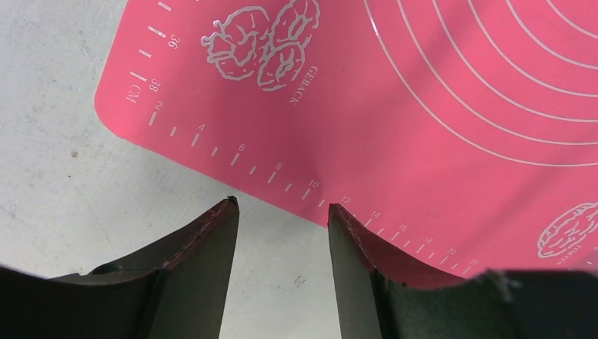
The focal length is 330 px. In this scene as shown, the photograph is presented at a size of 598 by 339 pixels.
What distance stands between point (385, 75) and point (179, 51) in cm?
8.3

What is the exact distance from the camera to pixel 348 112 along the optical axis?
0.146 metres

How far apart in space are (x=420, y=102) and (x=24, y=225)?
0.194m

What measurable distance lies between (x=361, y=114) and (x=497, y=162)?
0.077 m

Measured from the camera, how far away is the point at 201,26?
0.406 ft

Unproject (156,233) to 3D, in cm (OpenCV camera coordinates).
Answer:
(-7.2, 3.2, 16.6)

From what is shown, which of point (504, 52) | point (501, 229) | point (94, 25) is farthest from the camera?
point (501, 229)

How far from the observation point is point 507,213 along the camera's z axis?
183 mm

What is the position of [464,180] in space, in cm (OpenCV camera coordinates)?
(8.4, 0.6, 17.0)

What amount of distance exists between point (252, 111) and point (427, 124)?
0.079m

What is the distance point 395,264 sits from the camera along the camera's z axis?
7.9 centimetres

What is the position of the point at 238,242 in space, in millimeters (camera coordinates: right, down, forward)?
(-31, 38, 173)

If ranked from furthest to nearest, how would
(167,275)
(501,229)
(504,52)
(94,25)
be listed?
(501,229) > (504,52) > (94,25) > (167,275)

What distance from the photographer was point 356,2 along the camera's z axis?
12.6 cm

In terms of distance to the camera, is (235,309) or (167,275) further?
(235,309)

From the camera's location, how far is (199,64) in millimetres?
130

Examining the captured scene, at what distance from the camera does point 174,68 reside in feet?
0.426

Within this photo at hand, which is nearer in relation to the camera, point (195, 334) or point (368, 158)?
point (195, 334)

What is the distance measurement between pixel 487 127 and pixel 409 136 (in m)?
0.038

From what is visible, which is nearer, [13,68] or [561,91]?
[13,68]

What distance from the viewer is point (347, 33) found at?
13.1 centimetres

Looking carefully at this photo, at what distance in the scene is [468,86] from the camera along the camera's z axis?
0.480 ft

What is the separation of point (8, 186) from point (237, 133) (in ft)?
0.348
